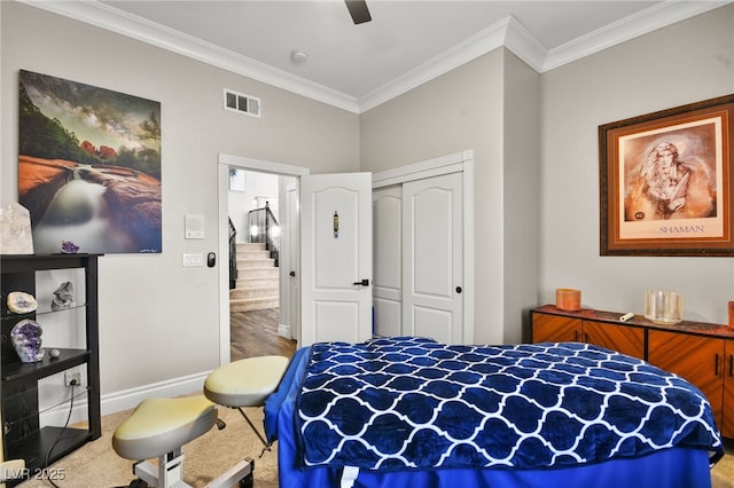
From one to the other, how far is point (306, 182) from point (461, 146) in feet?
5.55

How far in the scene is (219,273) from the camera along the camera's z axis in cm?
323

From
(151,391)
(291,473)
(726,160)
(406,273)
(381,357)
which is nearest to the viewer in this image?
(291,473)

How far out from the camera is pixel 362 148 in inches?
171

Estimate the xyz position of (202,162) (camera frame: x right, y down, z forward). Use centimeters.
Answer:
(-152, -76, 314)

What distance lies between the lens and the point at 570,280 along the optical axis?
10.2 ft

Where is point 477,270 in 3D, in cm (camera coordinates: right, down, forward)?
(100, 24, 305)

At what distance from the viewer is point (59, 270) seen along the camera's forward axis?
247 centimetres

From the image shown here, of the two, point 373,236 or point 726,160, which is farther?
point 373,236

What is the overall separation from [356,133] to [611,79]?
267 cm

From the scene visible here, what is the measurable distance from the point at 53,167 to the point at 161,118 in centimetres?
86

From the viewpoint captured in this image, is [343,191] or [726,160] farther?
[343,191]

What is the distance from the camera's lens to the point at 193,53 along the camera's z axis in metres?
3.07

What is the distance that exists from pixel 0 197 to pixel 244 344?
3.04 m

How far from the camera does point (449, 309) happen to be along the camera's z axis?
3.28 metres

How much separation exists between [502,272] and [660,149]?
4.95ft

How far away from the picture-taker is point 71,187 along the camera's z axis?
8.21 ft

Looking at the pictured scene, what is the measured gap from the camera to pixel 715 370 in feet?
6.97

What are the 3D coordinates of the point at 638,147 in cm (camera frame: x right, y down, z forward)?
(219, -78, 273)

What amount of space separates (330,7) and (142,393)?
11.3ft

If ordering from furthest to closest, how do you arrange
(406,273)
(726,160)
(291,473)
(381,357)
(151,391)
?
(406,273) → (151,391) → (726,160) → (381,357) → (291,473)

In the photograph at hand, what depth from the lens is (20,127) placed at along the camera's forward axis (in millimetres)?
2318

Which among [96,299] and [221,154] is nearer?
[96,299]
